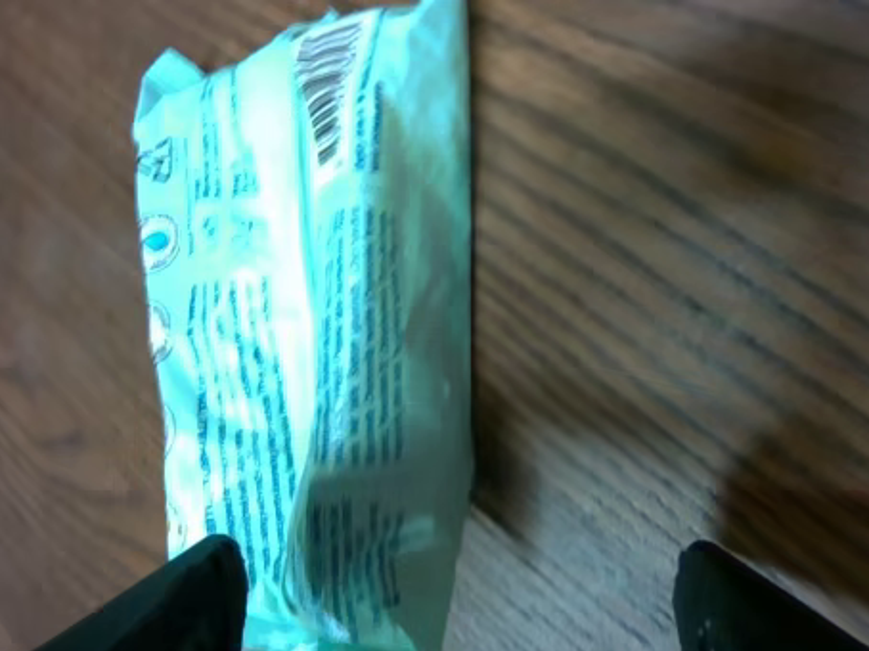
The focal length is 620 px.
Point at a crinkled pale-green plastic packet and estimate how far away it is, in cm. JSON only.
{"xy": [303, 144], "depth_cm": 10.3}
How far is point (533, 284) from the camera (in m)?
0.113
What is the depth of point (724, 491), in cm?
10.3
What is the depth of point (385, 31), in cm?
10.0
